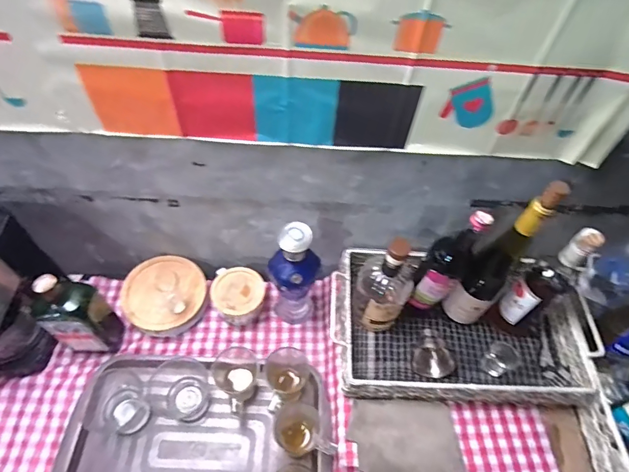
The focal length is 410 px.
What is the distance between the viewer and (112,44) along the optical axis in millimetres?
468

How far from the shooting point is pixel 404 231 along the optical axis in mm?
737

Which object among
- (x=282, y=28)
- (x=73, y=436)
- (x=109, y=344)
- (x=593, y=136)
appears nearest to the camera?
(x=282, y=28)

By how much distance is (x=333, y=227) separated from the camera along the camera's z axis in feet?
2.427

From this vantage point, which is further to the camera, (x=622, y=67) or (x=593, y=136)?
(x=593, y=136)

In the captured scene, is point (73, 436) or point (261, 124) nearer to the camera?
point (261, 124)

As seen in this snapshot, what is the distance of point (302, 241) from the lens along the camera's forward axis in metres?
0.614

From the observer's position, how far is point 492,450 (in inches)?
25.78

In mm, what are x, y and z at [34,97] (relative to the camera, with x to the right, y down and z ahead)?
(-358, -177, 519)

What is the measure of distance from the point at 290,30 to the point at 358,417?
57.6 cm

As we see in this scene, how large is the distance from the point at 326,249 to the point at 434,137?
1.017ft

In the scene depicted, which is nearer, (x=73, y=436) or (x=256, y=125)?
(x=256, y=125)

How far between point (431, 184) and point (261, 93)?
297 mm

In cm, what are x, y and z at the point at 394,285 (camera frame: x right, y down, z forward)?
(13.5, 8.4, 68.4)

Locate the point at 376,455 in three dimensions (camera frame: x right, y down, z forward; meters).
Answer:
(0.097, 0.342, 0.631)

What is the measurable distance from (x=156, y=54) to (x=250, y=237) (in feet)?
1.197

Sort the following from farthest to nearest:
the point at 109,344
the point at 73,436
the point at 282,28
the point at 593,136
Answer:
the point at 109,344, the point at 73,436, the point at 593,136, the point at 282,28

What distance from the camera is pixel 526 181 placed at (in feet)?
2.058

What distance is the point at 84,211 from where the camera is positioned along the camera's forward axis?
2.335 feet

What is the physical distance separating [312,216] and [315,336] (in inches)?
9.60

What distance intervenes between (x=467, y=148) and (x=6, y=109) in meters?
0.621

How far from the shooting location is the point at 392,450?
63.7 cm

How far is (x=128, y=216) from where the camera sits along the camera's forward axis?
724mm
